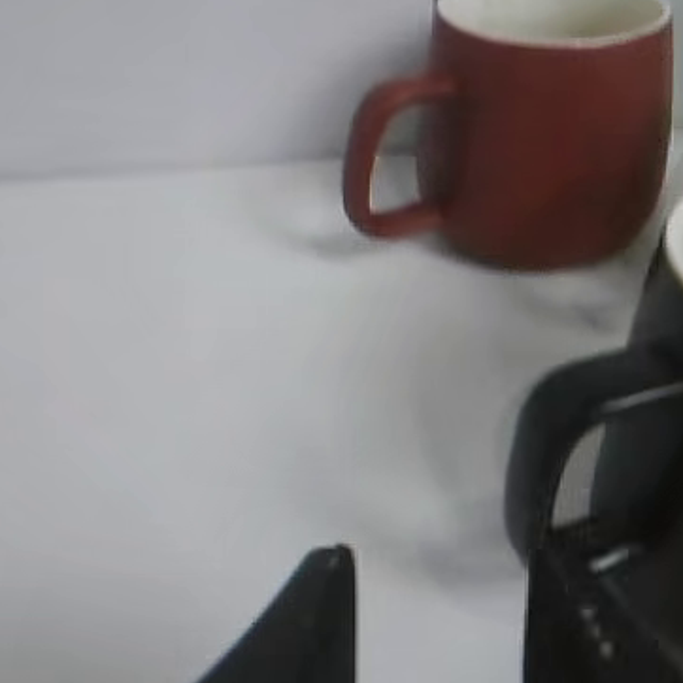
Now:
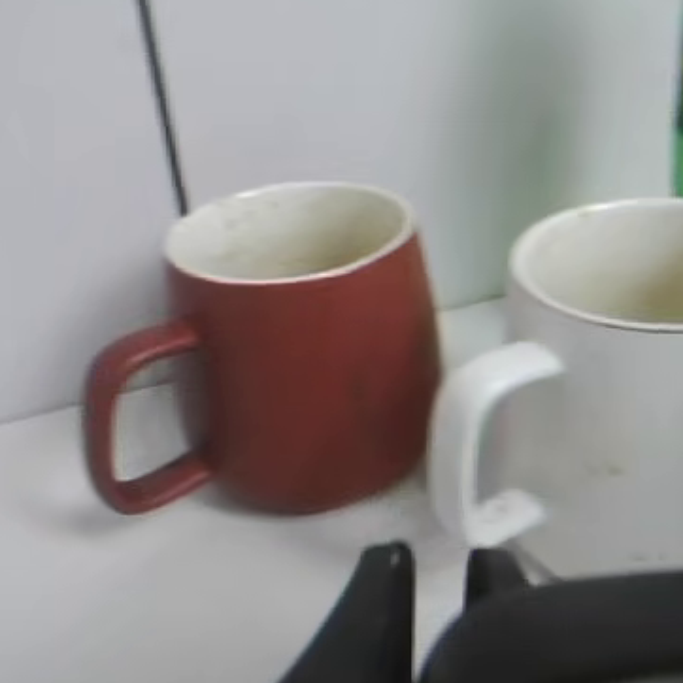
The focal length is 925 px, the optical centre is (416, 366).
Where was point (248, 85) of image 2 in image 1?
out of view
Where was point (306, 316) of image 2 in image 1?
[561, 78]
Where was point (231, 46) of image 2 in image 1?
out of view
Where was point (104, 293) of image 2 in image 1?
[358, 58]
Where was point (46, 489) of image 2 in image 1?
[292, 219]
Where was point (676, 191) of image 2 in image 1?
out of view
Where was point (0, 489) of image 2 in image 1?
[254, 213]
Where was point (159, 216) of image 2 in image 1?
out of view
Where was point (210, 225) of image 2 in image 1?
out of view
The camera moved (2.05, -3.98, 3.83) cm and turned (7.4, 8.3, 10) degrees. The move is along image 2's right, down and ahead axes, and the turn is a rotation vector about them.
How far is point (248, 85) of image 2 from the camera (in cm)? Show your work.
Same point in image 1: out of view, so can't triangulate
Estimated depth ≈ 34.4 cm
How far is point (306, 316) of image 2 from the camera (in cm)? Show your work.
Same point in image 1: (561, 78)
Lens distortion: small
With the camera's turn undone = (561, 78) rotated by (-7.4, -8.3, -10) degrees = (384, 198)
Parallax in y = 198 − 316 = -118 px
Pixels from centre = 198 − 366 = -168 px
Depth = (focal length × move down − pixels from centre × move ahead) ÷ parallax = (925 × (-3.98) − (-168) × 3.83) ÷ (-118) = (-3681.5 − (-643.44)) ÷ (-118) = -3038.06 ÷ (-118) = 25.7 cm
